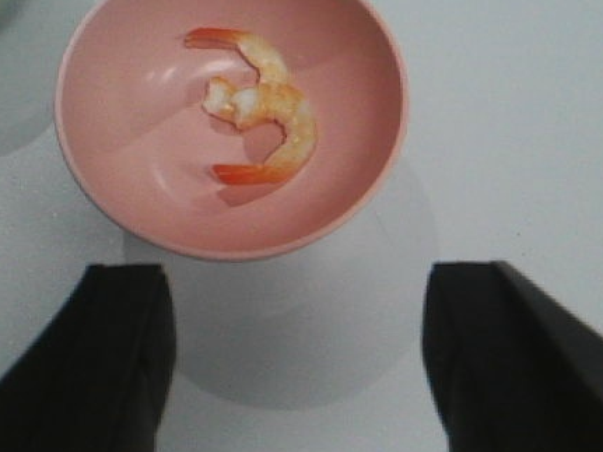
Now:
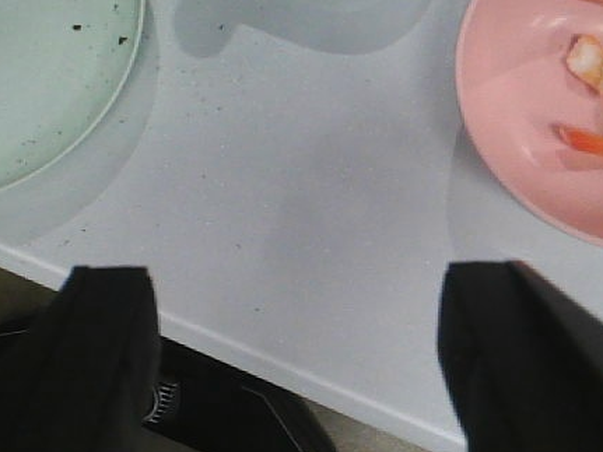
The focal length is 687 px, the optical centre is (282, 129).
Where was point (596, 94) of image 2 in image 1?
[237, 128]
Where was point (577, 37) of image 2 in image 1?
[208, 82]
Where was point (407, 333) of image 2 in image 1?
hidden
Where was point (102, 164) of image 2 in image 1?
out of view
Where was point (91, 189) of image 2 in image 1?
out of view
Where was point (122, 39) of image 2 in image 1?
out of view
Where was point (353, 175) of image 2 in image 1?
[16, 281]
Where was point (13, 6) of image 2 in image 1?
out of view
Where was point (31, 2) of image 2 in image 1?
out of view
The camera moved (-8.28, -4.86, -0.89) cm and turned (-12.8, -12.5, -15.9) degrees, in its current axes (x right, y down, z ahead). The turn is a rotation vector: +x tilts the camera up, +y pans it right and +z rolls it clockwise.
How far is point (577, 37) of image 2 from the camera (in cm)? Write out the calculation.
Match in image 1: (208, 82)
Lens distortion: small
Without the rotation = (208, 82) rotated by (12.8, 12.5, 15.9) degrees = (396, -75)
Parallax in x = 396 - 577 = -181 px
Pixels from centre = 396 - 282 = 114 px
Depth = (focal length * move right - pixels from centre * move ahead) / parallax = (687 * (-8.28) - 114 * (-0.89)) / (-181) = (-5688.36 - (-101.46)) / (-181) = -5586.9 / (-181) = 30.9 cm
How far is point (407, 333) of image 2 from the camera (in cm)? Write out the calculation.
Match in image 1: hidden, so can't triangulate
Depth by eye ~ 30.4 cm
